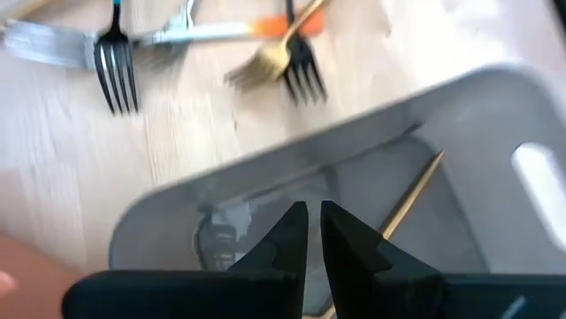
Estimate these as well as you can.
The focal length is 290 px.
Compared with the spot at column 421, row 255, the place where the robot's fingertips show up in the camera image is higher.
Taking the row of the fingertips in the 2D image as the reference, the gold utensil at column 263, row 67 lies above it.
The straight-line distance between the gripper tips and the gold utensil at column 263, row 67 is 13 cm.
